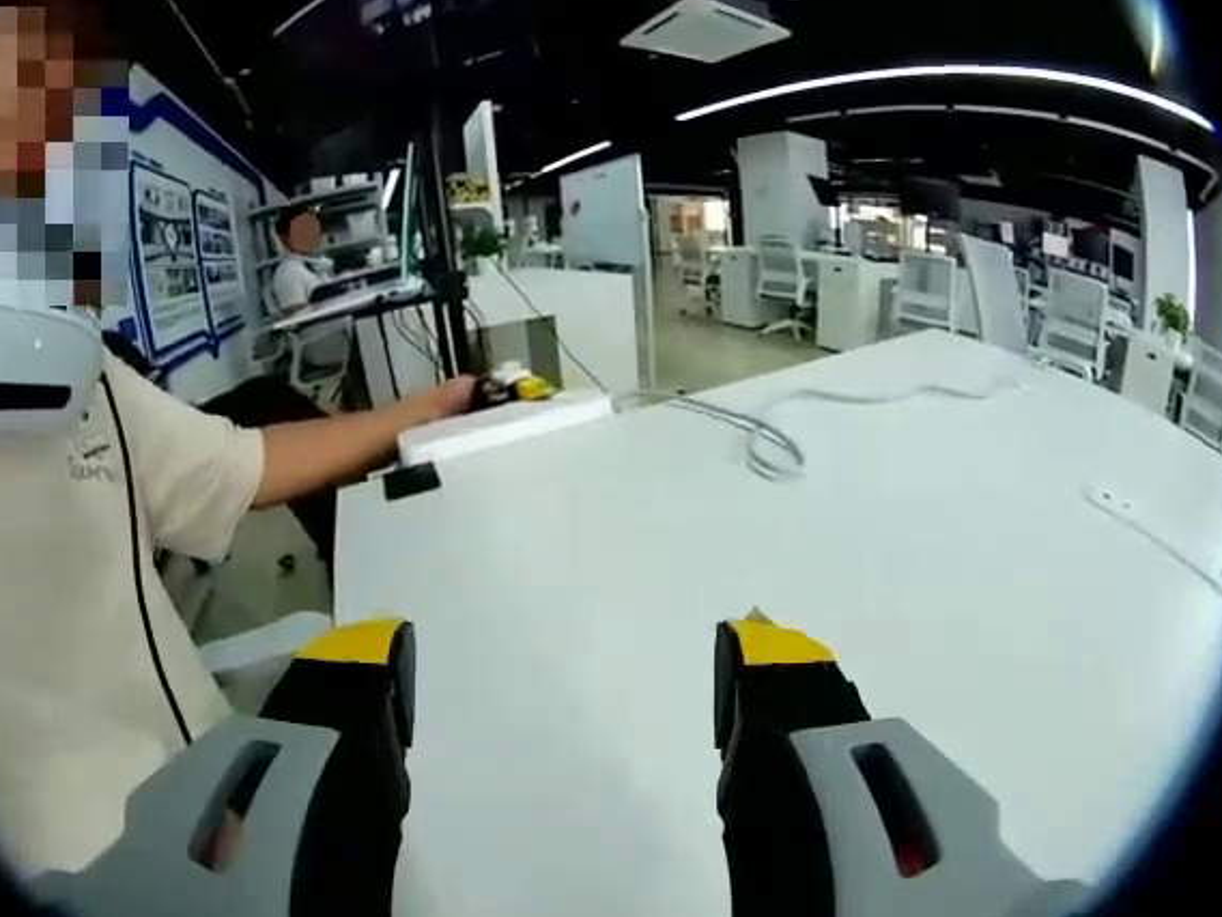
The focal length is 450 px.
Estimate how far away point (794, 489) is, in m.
0.316
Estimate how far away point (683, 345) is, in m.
3.717
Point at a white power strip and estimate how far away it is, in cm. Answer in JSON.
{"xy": [487, 429], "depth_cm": 44.2}
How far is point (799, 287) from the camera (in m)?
3.302
